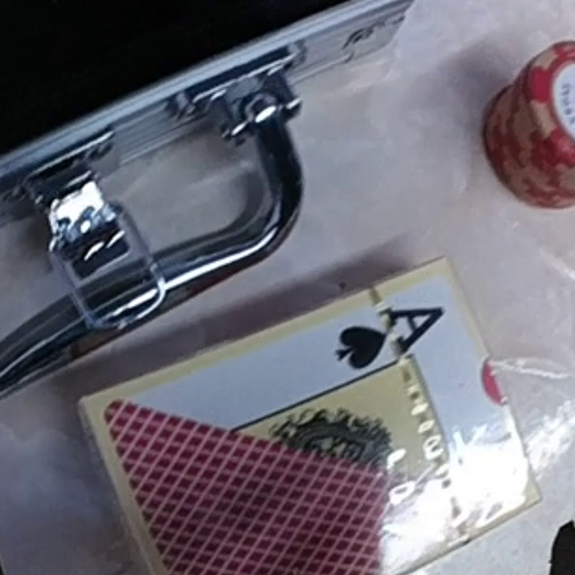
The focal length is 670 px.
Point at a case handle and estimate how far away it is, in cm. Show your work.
Position in the image: (98, 237)
Opposite edges: (68, 190), (138, 322)
Span in the image = sqrt((138 - 68)^2 + (322 - 190)^2) = 149 px
Physical span: about 3.4 cm
Distance = focal length * physical span / span in the image = 670 * 3.4 / 149 = 15.3 cm
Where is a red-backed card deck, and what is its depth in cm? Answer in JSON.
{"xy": [297, 465], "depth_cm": 13.7}
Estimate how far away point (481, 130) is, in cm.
18.8
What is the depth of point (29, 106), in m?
0.130
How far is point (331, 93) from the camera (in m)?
0.184
